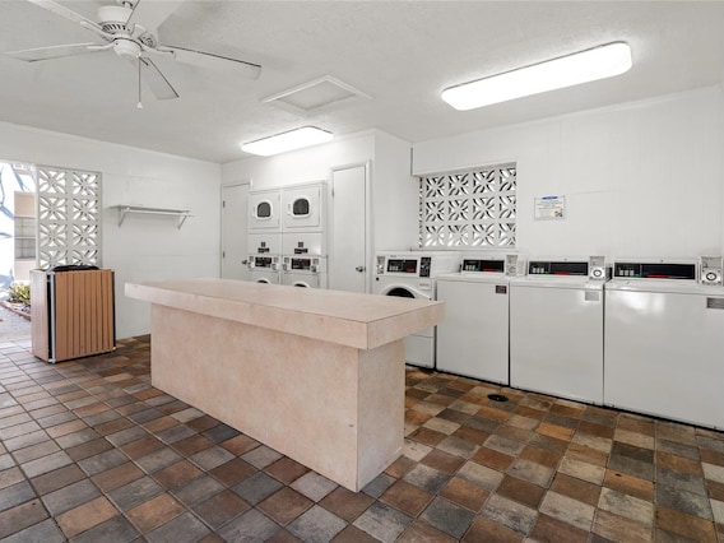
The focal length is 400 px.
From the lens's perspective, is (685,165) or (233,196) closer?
(685,165)

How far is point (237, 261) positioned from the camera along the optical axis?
20.5ft

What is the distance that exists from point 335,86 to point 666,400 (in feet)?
11.6

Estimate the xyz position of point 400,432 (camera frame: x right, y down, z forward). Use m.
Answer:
(0.23, 0.98, 2.45)

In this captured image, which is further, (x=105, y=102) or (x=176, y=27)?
(x=105, y=102)

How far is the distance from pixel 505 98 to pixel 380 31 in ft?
4.65

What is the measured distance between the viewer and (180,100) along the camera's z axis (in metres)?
3.65

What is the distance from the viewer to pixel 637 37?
2662mm

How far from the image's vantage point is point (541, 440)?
2.71 meters

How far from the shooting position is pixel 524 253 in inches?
171

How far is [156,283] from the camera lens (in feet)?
11.3

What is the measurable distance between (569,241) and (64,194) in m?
5.86

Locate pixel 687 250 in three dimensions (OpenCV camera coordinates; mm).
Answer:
(2786, -180, 3556)

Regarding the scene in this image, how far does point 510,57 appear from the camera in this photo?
2923mm

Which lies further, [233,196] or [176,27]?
[233,196]

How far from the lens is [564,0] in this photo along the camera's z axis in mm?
2285

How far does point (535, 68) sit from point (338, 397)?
107 inches

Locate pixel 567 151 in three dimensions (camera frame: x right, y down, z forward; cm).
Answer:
(204, -120, 407)

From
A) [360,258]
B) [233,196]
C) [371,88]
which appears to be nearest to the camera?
[371,88]

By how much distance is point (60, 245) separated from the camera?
4.84 meters

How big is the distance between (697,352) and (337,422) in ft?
8.59

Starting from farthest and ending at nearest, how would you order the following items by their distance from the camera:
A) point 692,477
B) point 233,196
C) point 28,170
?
point 28,170 → point 233,196 → point 692,477

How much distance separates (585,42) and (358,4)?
1.55m
